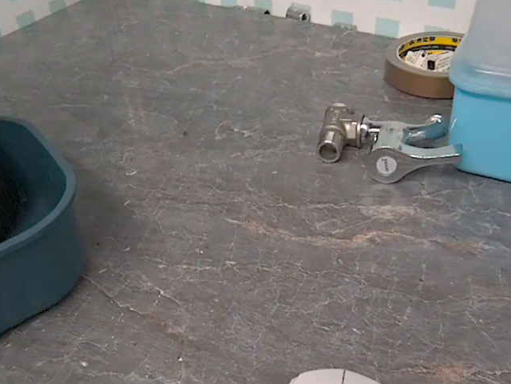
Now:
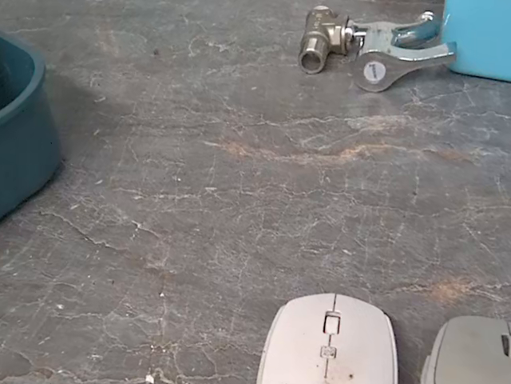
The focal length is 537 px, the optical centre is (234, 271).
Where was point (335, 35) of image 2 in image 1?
[351, 130]
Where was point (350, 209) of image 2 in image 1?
[360, 290]
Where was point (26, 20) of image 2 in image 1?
[67, 96]
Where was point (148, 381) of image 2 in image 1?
out of view
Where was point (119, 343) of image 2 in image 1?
out of view
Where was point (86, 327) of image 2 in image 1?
out of view
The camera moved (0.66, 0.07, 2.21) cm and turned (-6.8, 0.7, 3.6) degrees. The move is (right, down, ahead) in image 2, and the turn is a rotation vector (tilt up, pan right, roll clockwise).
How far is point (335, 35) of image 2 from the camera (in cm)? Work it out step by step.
In image 1: (351, 130)
Lens distortion: small, but non-square pixels can throw off triangulation
Estimated depth ≈ 40.8 cm
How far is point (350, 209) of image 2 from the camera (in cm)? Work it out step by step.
In image 1: (360, 290)
Lens distortion: small
Without the rotation = (360, 290) rotated by (6.8, -0.7, -3.6) degrees = (352, 218)
Shift in y = 218 - 209 = 9 px, too small to triangulate
Estimated depth ≈ 32.0 cm
